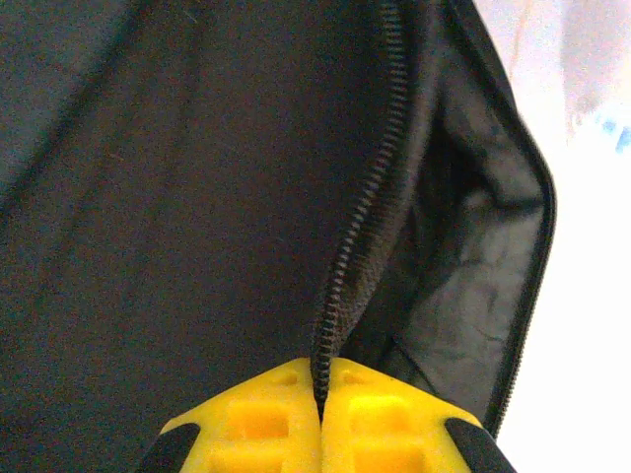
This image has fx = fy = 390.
In this picture, how far from the camera is point column 517, row 33? (Unit: cm) Roughly is fine.
roughly 24 centimeters

distance from camera to point column 528, row 20? (Unit: cm) Roughly is fine.
roughly 24 centimeters

Could you estimate how far point column 580, row 213 is from the camera? (Unit: cm) Roughly is fine.
roughly 24 centimeters

Is point column 267, row 399 or point column 517, row 75 the nearer one?
point column 267, row 399

